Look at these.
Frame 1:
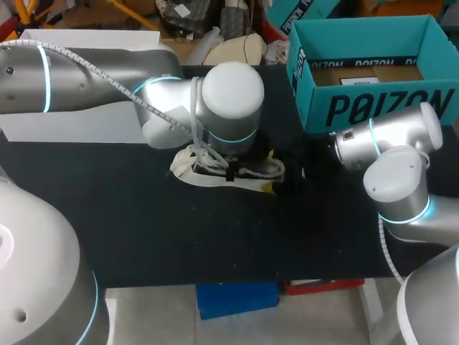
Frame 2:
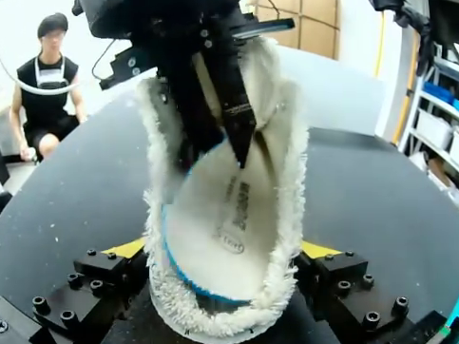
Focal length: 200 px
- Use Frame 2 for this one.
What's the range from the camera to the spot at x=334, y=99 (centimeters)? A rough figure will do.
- 34 cm.
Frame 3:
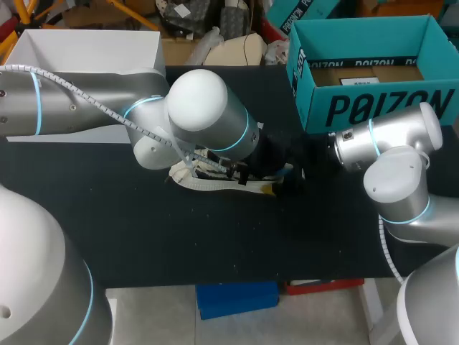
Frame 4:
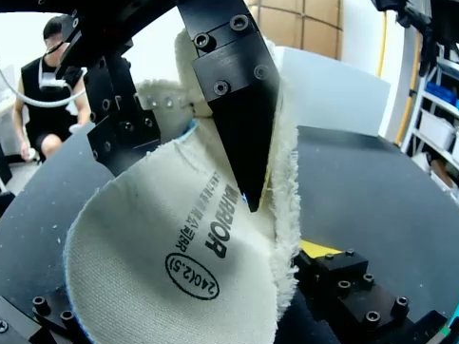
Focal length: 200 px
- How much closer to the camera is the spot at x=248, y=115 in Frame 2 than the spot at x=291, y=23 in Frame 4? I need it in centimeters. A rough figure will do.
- 101 cm.
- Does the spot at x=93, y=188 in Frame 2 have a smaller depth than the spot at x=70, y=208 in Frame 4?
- No.
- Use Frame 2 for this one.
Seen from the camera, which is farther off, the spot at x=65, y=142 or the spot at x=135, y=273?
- The spot at x=65, y=142.
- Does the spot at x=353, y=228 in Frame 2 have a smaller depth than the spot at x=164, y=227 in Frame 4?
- No.
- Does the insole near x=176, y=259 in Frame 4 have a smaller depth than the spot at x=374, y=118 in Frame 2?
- Yes.
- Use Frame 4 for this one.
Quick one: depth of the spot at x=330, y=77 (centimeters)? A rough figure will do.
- 31 cm.
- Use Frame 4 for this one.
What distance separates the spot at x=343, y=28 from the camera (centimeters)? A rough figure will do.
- 116 cm.
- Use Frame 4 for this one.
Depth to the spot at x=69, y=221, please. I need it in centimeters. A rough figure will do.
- 12 cm.
